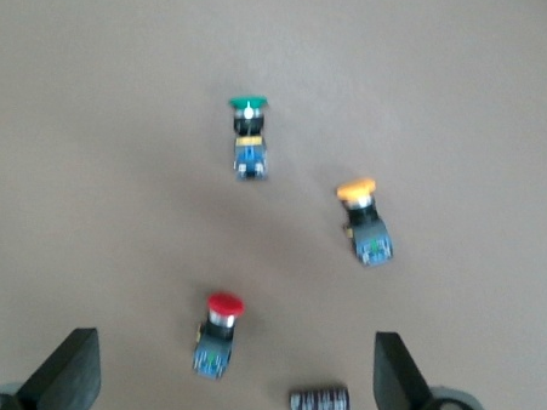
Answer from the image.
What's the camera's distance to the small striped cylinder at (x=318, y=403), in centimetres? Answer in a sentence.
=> The small striped cylinder at (x=318, y=403) lies at roughly 49.7 cm from the camera.
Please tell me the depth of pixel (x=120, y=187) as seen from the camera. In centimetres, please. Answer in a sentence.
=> The distance from the camera to pixel (x=120, y=187) is 48.7 cm.
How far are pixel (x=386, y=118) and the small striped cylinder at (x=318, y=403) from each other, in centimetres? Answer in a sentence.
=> Going straight from pixel (x=386, y=118) to the small striped cylinder at (x=318, y=403) covers 30.1 cm.
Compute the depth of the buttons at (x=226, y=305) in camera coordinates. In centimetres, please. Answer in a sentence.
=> From where the picture was taken, the buttons at (x=226, y=305) is about 48.4 cm away.
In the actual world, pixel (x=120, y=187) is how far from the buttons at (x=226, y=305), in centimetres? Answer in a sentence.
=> The vector from pixel (x=120, y=187) to the buttons at (x=226, y=305) has a length of 16.3 cm.
